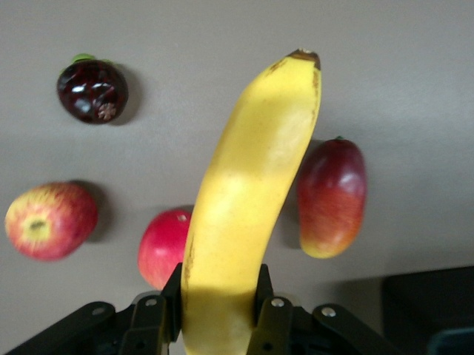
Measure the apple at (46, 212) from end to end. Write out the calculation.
Real size ≈ 6.8 cm
Edge pixels: (31, 189), (72, 251)
Apparent size = √((72 − 31)² + (251 − 189)²) = 74 px
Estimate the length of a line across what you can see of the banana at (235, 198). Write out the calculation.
Real size ≈ 3.4 cm
Edge pixels: (200, 188), (279, 212)
Apparent size = √((279 − 200)² + (212 − 188)²) = 83 px
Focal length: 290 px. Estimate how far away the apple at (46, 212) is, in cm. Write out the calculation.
Distance from the camera = focal length × real size / apparent size = 290 × 6.8 / 74 = 26.6 cm
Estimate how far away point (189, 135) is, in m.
0.31
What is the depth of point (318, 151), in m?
0.27
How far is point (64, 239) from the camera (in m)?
0.27
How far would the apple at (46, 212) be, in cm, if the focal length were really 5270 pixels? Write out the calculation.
Distance from the camera = focal length × real size / apparent size = 5270 × 6.8 / 74 = 484.3 cm
